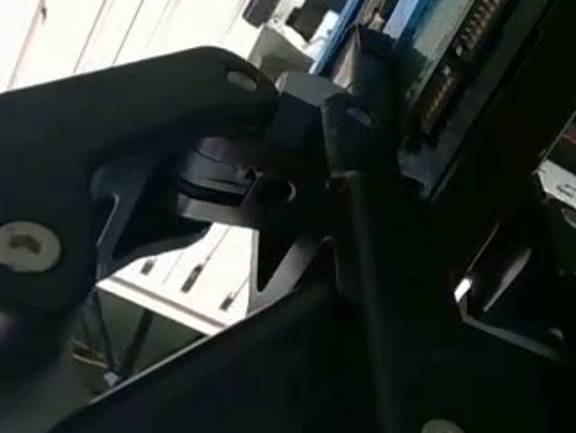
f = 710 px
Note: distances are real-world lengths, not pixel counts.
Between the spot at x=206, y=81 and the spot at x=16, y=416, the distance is 5.4 cm.
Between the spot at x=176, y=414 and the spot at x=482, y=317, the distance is 7.0 cm.
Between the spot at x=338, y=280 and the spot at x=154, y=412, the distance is 2.9 cm.
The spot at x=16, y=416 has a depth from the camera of 6.9 cm.
